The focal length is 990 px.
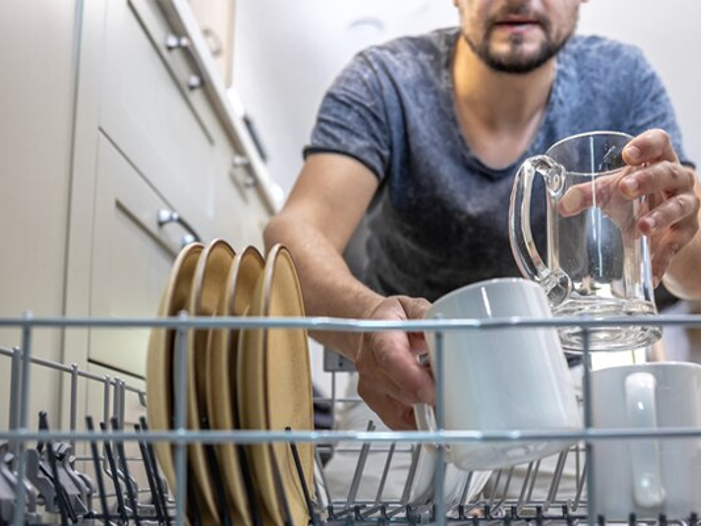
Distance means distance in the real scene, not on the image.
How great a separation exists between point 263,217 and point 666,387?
216 centimetres

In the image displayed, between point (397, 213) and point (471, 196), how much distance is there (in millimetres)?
102

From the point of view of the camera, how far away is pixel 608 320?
361mm

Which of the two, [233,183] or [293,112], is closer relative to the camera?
[233,183]

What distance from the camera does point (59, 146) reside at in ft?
2.90

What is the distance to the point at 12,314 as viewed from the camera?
76cm

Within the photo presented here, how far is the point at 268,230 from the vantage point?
98 centimetres

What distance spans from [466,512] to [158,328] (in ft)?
1.08

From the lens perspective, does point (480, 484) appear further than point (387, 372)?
Yes

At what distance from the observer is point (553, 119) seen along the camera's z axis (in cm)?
117

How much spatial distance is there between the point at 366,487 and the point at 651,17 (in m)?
3.30

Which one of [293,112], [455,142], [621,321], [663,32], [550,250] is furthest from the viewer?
[293,112]

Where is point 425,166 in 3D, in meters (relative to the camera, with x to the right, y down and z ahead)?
(0.09, -0.11, 1.17)

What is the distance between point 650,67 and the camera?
47.5 inches

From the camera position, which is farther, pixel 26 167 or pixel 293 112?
pixel 293 112

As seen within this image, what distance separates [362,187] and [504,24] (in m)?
0.25

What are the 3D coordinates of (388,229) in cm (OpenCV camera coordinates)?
(5, -4, 128)

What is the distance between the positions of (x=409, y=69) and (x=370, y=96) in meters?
0.08

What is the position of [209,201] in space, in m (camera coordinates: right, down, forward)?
(-0.25, -0.11, 1.74)

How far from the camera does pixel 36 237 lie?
0.82m

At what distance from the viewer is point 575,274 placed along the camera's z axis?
0.62 metres

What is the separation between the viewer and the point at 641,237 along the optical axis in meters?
0.62

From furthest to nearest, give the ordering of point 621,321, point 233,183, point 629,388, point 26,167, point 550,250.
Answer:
point 233,183
point 26,167
point 550,250
point 629,388
point 621,321
